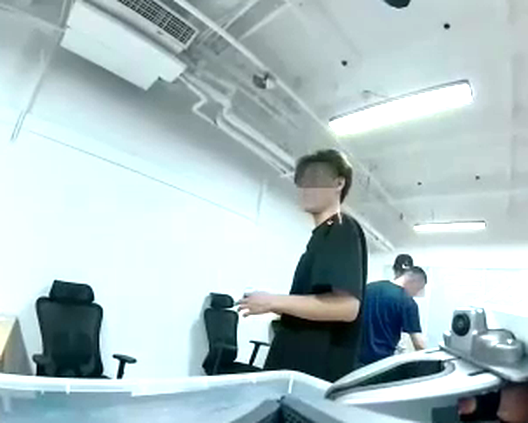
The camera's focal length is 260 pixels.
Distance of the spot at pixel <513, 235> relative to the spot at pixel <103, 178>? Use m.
6.83 m.
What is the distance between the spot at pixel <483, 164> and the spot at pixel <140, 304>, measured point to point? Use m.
5.23 m.
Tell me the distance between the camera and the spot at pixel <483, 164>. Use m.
3.62 m.
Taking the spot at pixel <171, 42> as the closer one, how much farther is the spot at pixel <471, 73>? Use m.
0.41 m.
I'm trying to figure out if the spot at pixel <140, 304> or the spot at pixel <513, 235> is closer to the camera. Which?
The spot at pixel <140, 304>.
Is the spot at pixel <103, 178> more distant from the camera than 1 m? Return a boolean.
True
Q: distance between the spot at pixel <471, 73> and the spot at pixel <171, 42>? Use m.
2.91 m.
